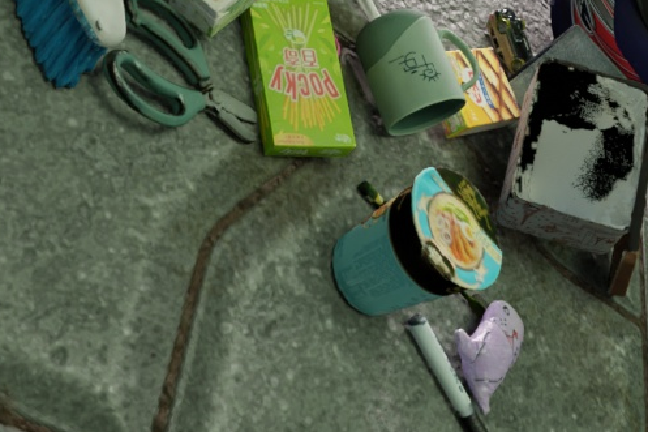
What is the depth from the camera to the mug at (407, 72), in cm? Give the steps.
Opposite edges: (405, 9), (405, 135)
Real span across the view ≈ 12.5 cm
Apparent span = 135 − 9 = 126 px
Focal length ≈ 1200 px
Depth = focal length × real span / apparent span = 1200 × 12.5 / 126 = 119.0 cm
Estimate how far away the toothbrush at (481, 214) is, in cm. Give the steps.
Opposite edges: (358, 181), (483, 309)
Real span across the view ≈ 17.0 cm
Apparent span = √((483 − 358)² + (309 − 181)²) = 179 px
Depth = focal length × real span / apparent span = 1200 × 17.0 / 179 = 114.0 cm
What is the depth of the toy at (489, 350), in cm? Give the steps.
Opposite edges: (514, 309), (471, 396)
Real span across the view ≈ 9.1 cm
Apparent span = √((514 − 471)² + (396 − 309)²) = 97 px
Depth = focal length × real span / apparent span = 1200 × 9.1 / 97 = 112.6 cm
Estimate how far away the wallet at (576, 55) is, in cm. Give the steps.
Opposite edges: (512, 91), (615, 64)
Real span across the view ≈ 12.2 cm
Apparent span = √((615 − 512)² + (91 − 64)²) = 106 px
Depth = focal length × real span / apparent span = 1200 × 12.2 / 106 = 138.1 cm
